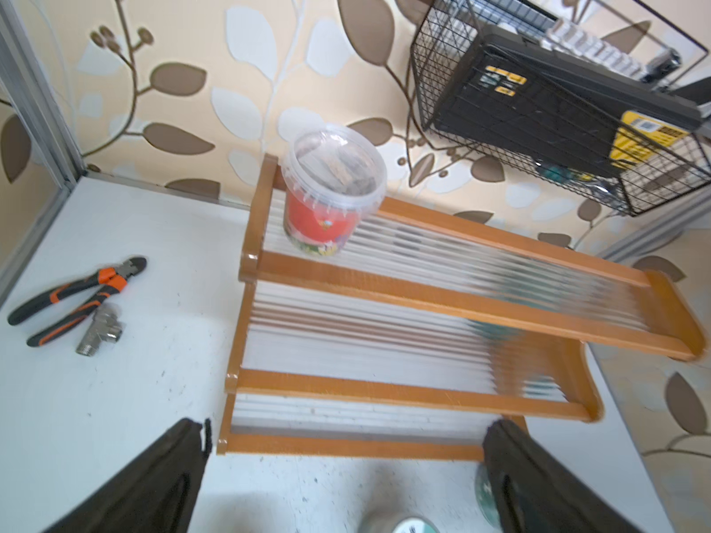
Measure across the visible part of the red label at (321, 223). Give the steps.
Real size ≈ 4.6 cm
Opposite edges: (286, 212), (350, 232)
Size in pixels = √((350 - 286)² + (232 - 212)²) = 67 px
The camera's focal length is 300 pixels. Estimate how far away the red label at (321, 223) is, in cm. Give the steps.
Distance from the camera = focal length × real size / size in pixels = 300 × 4.6 / 67 = 20.6 cm
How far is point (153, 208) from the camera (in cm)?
52.4
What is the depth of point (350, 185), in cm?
19.3
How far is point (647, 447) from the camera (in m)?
0.66
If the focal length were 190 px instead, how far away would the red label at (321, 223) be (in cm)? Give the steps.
Distance from the camera = focal length × real size / size in pixels = 190 × 4.6 / 67 = 13.0 cm
